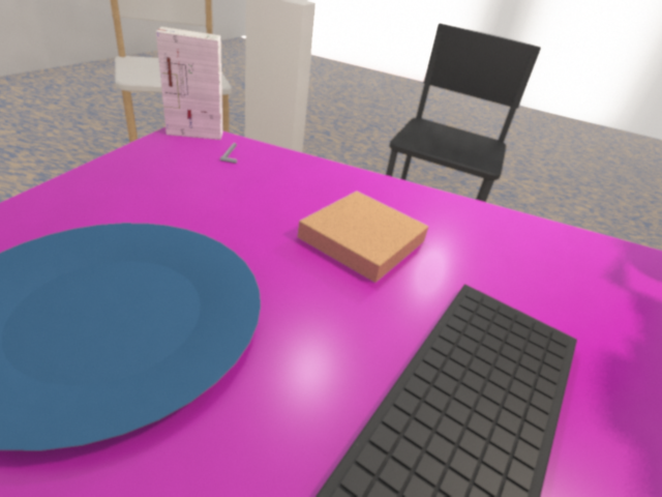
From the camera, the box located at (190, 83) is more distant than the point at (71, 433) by 38.5 centimetres.
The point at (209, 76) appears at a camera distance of 67.0 centimetres.
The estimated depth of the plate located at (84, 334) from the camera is 36.7 centimetres.
